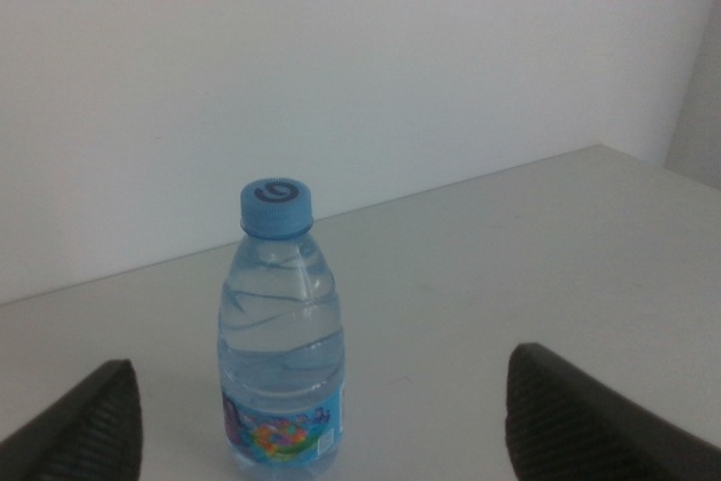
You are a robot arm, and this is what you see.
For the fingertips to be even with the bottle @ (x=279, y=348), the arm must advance 0.158 metres.
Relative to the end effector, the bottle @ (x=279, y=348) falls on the left.
